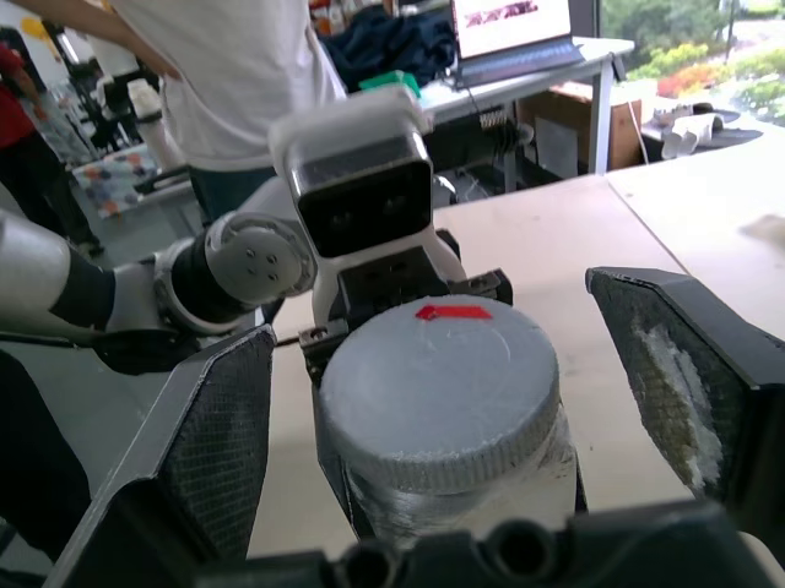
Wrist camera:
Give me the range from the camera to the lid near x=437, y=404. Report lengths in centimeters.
8.1 cm.

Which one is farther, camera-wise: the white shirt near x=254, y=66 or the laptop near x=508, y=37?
The laptop is the more distant one.

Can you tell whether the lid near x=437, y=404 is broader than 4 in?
No

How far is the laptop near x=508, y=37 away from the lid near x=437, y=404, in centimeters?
That's roughly 131.9 cm.

